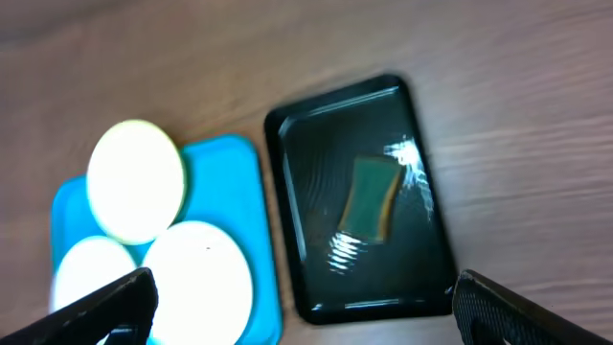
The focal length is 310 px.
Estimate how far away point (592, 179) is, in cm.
31.6
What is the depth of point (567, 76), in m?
0.332
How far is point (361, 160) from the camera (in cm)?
38.8
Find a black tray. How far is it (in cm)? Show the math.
Location: (360, 281)
Endpoints: (341, 89), (381, 318)
Apparent span = sqrt((381 - 341)**2 + (318 - 89)**2) = 232 px
Physical span ~ 28.3 cm
Depth = focal length * physical span / apparent span = 310 * 28.3 / 232 = 37.8 cm
